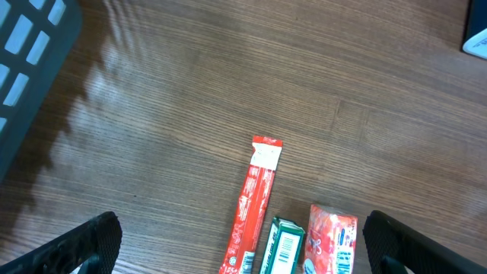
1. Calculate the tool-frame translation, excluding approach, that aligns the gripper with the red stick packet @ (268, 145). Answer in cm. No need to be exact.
right by 3 centimeters / down by 5 centimeters
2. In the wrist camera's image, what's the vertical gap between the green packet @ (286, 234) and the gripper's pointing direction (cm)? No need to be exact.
down by 11 centimeters
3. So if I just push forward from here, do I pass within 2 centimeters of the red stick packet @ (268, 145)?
nope
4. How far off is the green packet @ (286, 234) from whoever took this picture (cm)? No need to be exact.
22 centimeters
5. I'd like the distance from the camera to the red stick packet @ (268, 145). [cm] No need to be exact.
25 centimeters
